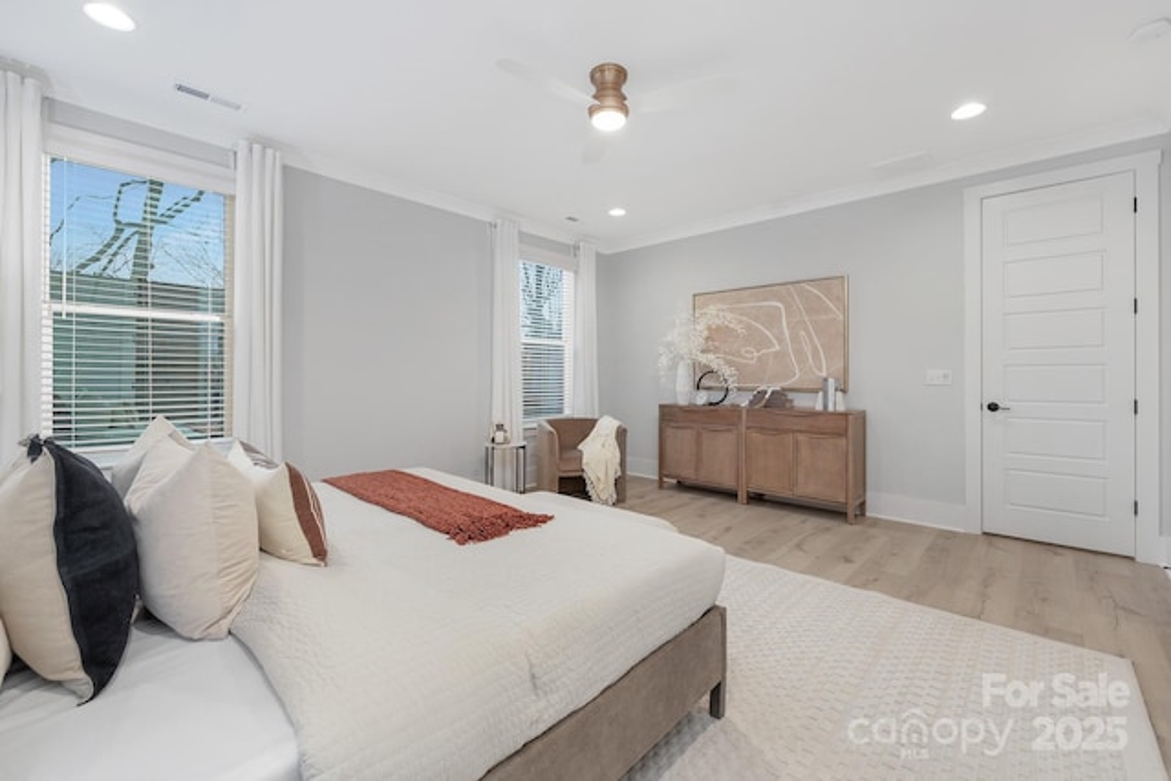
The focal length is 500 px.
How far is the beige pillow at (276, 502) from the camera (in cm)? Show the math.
Edge pixels: (234, 440), (323, 565)
Physical size ~ 44.2 cm
Size in the image = sqrt((323 - 234)**2 + (565 - 440)**2) = 153 px
Depth = focal length * physical size / size in the image = 500 * 44.2 / 153 = 144.4 cm
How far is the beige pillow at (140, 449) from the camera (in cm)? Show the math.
Edge pixels: (111, 483), (179, 429)
Physical size ~ 25.9 cm
Size in the image = sqrt((179 - 111)**2 + (483 - 429)**2) = 87 px
Depth = focal length * physical size / size in the image = 500 * 25.9 / 87 = 148.9 cm
